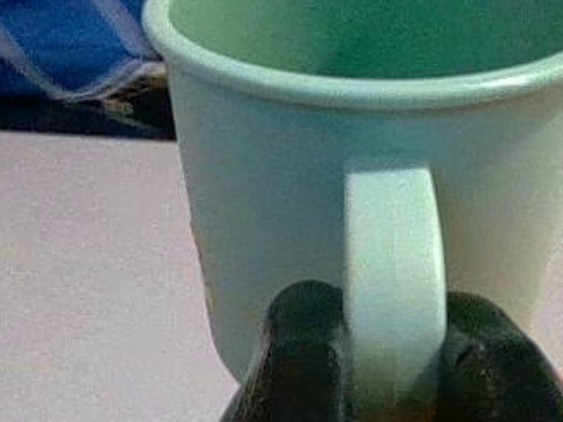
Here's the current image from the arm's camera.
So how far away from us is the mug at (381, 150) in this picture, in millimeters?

That's 99 mm.

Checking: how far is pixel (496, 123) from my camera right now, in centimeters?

Approximately 9.9 cm.

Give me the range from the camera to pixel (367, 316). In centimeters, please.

Approximately 8.1 cm.

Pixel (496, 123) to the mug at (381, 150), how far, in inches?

0.7 in

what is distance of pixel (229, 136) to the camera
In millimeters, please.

Roughly 113 mm from the viewpoint.

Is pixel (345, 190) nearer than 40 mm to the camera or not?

No

